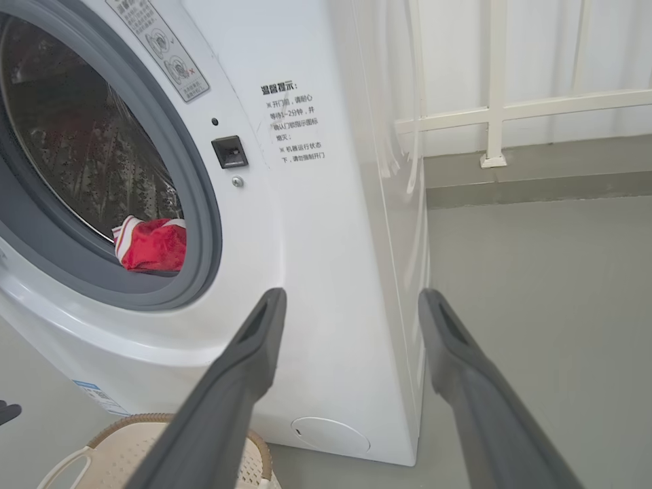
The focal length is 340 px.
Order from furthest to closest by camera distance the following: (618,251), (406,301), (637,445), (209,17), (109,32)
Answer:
(618,251) > (637,445) > (406,301) > (109,32) > (209,17)

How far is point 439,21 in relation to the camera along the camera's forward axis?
768 mm

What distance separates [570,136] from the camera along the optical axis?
0.89 metres

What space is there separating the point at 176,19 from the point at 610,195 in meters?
1.01

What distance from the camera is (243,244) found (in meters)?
0.28

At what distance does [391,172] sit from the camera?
0.27 metres

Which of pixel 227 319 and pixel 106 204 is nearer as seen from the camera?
pixel 227 319

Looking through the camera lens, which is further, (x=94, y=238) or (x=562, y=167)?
(x=562, y=167)

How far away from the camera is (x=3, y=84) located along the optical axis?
1.108ft

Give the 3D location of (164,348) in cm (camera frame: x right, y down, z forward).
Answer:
(-19.6, 12.6, 40.9)

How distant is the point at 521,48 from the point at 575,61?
0.427 ft

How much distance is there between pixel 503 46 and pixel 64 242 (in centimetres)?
90.3

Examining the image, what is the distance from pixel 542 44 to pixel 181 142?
889mm

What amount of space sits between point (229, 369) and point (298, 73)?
152 mm

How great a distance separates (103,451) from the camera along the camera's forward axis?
0.43 m

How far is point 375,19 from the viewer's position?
0.23m

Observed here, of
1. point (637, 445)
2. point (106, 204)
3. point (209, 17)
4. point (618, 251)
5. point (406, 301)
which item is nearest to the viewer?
point (209, 17)

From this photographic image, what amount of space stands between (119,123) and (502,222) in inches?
33.83

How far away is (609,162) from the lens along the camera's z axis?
2.619 ft

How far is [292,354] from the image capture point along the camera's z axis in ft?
1.04

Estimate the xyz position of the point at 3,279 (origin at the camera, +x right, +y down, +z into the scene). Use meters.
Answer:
(-0.401, 0.044, 0.414)

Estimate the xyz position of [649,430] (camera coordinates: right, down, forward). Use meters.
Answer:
(0.406, 0.234, 0.380)

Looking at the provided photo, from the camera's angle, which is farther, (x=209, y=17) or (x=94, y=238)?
(x=94, y=238)
